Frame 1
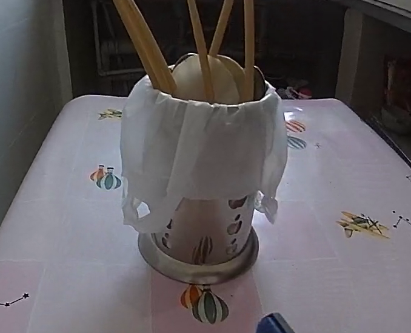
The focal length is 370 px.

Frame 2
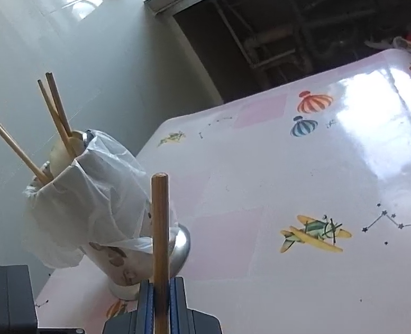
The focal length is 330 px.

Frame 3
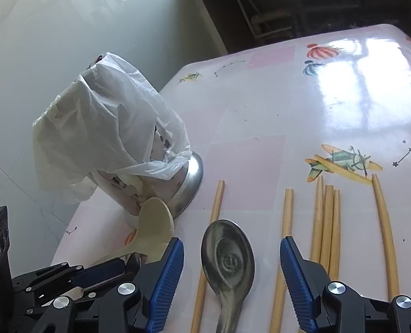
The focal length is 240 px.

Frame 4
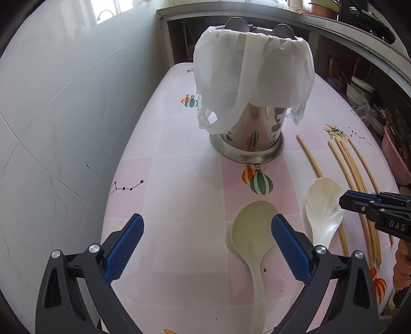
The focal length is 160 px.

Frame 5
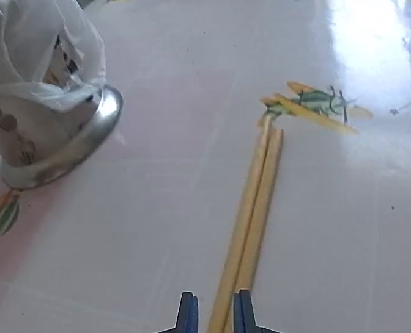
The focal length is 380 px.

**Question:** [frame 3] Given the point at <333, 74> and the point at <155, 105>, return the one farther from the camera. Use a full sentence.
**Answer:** Of the point at <333, 74> and the point at <155, 105>, the one with the larger depth is the point at <333, 74>.

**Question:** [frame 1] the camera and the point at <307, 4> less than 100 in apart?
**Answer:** yes

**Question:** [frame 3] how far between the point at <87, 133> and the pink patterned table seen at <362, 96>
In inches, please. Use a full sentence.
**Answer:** The pink patterned table seen at <362, 96> lies at a distance from the point at <87, 133> of about 11.3 in.

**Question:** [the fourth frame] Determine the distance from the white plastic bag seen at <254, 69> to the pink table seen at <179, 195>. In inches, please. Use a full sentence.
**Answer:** The real-world distance between the white plastic bag seen at <254, 69> and the pink table seen at <179, 195> is approximately 6.3 in.

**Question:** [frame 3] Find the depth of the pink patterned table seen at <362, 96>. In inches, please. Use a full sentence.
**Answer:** The pink patterned table seen at <362, 96> is at a depth of 8.9 in.

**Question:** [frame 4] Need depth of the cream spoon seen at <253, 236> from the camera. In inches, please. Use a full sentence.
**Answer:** The camera sees the cream spoon seen at <253, 236> at a depth of 6.2 in.

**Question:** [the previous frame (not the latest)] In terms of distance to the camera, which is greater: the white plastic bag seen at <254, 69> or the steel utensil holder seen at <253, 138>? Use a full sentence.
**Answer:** From the camera's viewpoint, the farther of the white plastic bag seen at <254, 69> and the steel utensil holder seen at <253, 138> is the steel utensil holder.

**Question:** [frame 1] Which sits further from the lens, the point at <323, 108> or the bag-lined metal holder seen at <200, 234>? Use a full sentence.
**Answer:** Given the bag-lined metal holder seen at <200, 234> and the point at <323, 108>, the farther one from the lens is the point at <323, 108>.

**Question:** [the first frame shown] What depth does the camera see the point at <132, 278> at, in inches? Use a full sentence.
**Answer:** The point at <132, 278> lies at roughly 12.5 in from the camera.

